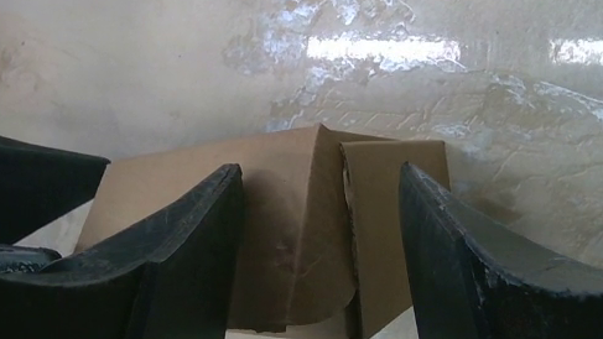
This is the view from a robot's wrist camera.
Q1. At what distance from the camera does the paper box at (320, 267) appear?
A1. 13.2 cm

